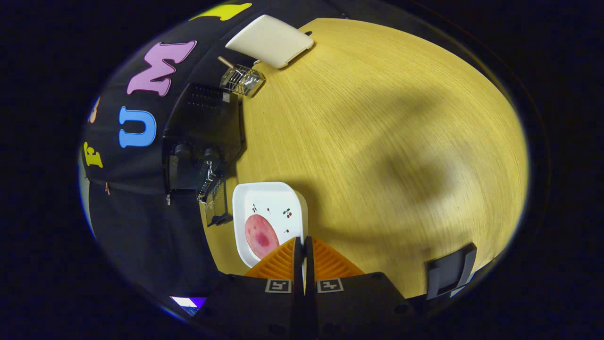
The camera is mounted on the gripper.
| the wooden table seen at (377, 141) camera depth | 13.8 cm. |
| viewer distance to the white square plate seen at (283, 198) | 18.2 cm. |
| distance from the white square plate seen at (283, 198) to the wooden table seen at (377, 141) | 12.8 cm. |
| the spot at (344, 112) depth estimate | 16.2 cm. |
